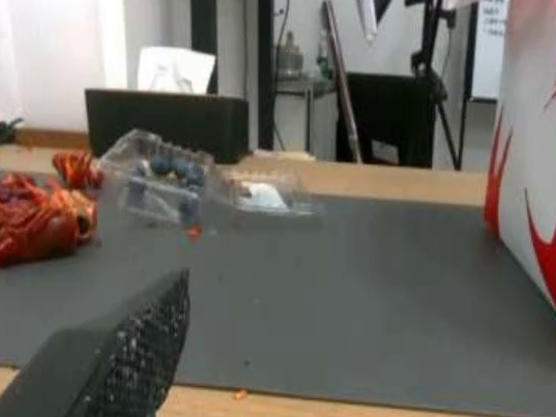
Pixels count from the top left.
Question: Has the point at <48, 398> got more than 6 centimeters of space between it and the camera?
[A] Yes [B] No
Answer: A

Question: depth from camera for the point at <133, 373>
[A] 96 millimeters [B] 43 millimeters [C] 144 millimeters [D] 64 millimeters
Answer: A

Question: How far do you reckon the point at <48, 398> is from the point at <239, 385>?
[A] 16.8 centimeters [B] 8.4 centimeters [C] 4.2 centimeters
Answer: A

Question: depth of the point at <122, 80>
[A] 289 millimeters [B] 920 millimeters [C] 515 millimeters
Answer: B

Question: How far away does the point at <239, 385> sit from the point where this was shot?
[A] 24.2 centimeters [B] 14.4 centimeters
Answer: A

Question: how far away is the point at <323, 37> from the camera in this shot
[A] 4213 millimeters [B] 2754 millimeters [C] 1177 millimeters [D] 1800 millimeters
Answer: B

